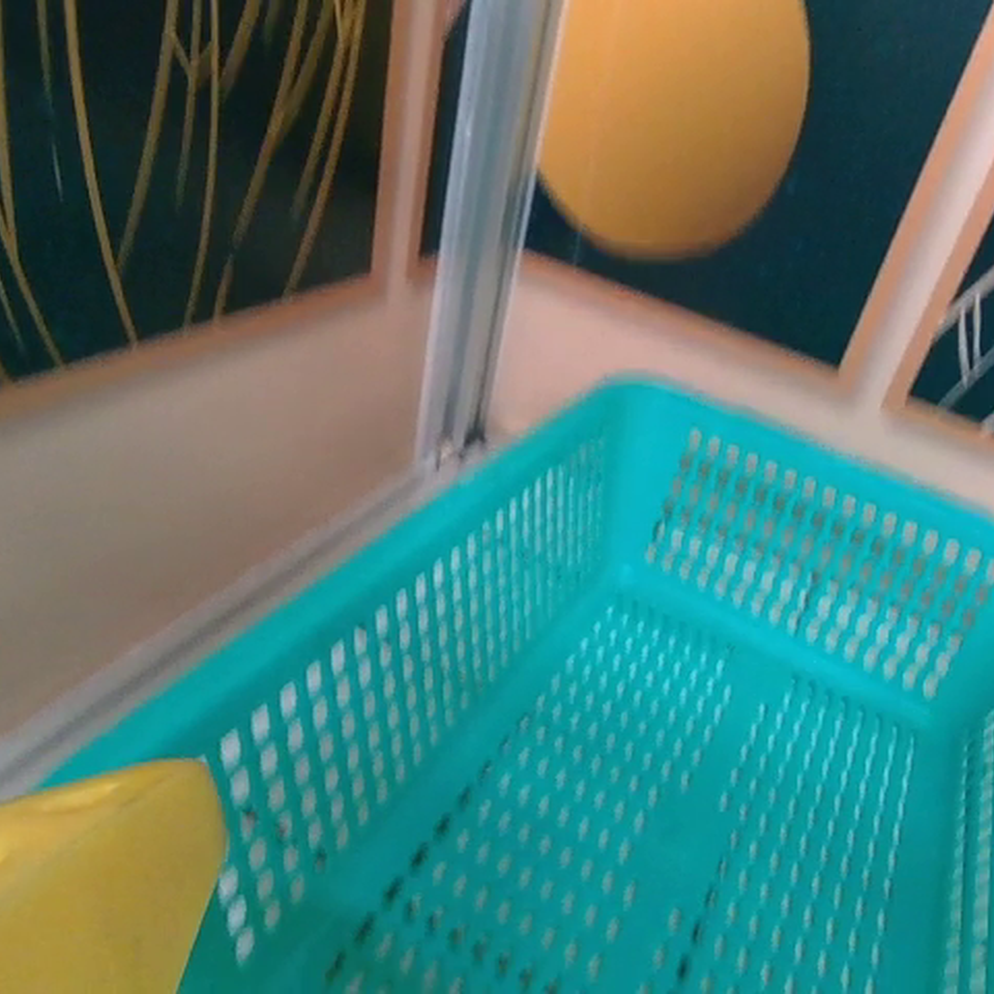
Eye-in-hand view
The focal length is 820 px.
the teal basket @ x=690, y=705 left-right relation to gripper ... right
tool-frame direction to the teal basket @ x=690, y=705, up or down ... down
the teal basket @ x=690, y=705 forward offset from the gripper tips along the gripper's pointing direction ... 23.1cm
